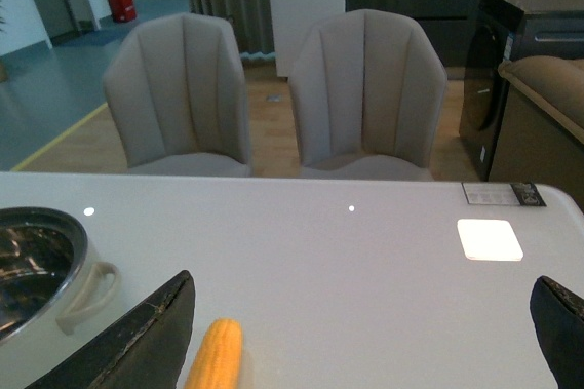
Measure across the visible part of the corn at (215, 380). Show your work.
Physical size ≈ 4.9 cm
Edges: (188, 376), (237, 385)
Size in pixels = √((237 − 188)² + (385 − 376)²) = 50 px
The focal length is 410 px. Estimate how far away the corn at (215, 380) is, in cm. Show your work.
Distance from the camera = focal length × physical size / size in pixels = 410 × 4.9 / 50 = 40.2 cm
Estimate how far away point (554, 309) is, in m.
0.091
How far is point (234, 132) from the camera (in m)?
1.308
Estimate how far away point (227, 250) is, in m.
0.635
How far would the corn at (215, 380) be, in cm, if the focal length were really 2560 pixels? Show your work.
Distance from the camera = focal length × physical size / size in pixels = 2560 × 4.9 / 50 = 250.9 cm
